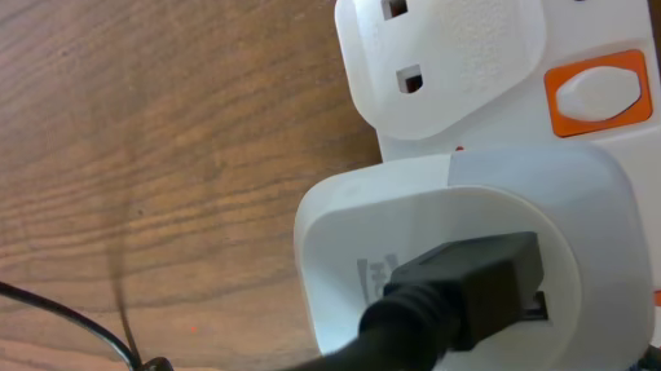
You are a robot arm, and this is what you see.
From the camera's view, would pushing the white adapter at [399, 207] on its left side make it slide toward the orange switch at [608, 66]?
Yes
As the camera sees it, on which side, left or right, is the orange switch free to be touched without a sideways swipe also catching the white adapter?
Right
